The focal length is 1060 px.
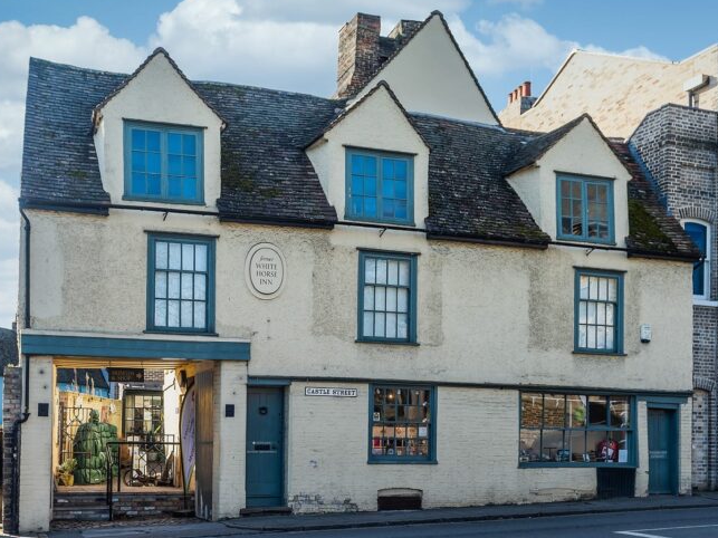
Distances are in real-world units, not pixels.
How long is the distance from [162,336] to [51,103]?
5381 mm

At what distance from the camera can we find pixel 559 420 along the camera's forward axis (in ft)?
74.8

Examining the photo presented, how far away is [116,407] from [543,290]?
14748 mm

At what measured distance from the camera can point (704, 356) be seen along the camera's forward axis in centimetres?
2486

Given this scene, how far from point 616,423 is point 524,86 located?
56.1ft

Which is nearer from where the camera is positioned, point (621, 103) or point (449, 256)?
point (449, 256)

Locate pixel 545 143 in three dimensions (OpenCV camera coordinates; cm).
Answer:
(411, -277, 2350)

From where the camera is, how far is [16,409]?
1811cm

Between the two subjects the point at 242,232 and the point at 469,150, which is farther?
the point at 469,150

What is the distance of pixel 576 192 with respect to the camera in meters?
23.4

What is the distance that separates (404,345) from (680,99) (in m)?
10.7

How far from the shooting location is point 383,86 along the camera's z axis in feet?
70.7

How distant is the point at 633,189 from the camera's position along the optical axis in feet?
82.8

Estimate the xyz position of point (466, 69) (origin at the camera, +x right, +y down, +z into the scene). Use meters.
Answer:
(2.77, -5.17, 27.59)

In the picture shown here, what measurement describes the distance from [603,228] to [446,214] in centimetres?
386

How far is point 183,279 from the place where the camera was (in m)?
19.6

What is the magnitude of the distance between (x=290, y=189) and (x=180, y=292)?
10.5 ft

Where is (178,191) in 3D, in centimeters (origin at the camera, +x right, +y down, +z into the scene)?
(-338, -145, 1970)

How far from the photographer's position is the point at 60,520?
63.5ft

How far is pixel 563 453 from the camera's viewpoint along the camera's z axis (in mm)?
22668

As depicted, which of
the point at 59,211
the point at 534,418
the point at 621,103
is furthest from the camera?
the point at 621,103

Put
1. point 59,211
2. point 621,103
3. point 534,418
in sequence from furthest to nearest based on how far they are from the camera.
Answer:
point 621,103 > point 534,418 > point 59,211

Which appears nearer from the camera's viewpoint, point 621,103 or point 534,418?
point 534,418
